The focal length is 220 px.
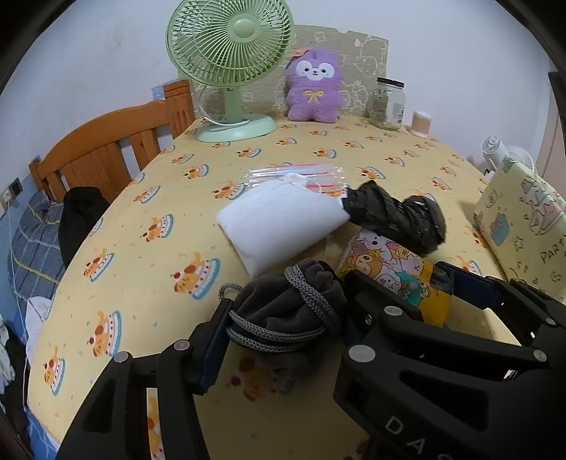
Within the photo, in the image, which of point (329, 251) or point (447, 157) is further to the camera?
point (447, 157)

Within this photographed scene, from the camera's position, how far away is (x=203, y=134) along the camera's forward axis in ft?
1.24

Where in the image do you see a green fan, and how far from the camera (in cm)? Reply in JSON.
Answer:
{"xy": [233, 71], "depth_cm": 25.2}

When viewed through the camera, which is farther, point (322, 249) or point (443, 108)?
point (443, 108)

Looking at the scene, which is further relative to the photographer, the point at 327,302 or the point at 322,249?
the point at 322,249

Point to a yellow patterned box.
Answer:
[527,219]

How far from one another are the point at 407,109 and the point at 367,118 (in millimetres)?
158

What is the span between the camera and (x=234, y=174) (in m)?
0.26

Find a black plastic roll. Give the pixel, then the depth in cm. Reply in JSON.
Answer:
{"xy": [399, 216], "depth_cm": 13.3}

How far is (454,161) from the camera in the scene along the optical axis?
1.141ft

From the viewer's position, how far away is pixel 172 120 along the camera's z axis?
1.597ft

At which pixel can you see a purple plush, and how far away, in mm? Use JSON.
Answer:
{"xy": [313, 86], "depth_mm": 401}

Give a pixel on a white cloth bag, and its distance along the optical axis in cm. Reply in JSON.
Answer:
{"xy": [279, 222], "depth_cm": 13.7}

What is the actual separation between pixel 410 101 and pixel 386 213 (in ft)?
2.12

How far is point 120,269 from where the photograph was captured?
153 millimetres

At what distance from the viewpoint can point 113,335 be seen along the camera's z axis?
0.363 feet

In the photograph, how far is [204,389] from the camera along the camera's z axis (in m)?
0.06

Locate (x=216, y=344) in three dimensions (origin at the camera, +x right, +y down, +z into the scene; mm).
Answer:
(-28, 39, 79)

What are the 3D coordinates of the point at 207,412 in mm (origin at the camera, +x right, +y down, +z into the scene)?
(-42, 88, 86)

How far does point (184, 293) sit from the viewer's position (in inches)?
5.53

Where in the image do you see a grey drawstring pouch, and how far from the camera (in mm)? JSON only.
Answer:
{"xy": [290, 311], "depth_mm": 96}

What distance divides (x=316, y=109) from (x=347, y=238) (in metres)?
0.41

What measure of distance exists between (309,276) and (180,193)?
0.21 meters
